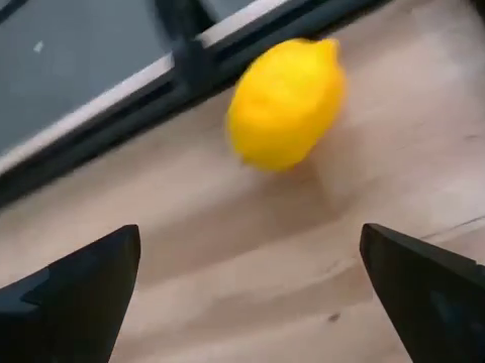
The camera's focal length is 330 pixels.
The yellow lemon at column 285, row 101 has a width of 4.9 cm.
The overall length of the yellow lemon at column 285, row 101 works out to 6.9 cm.
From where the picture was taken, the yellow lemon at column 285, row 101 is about 14.6 cm away.
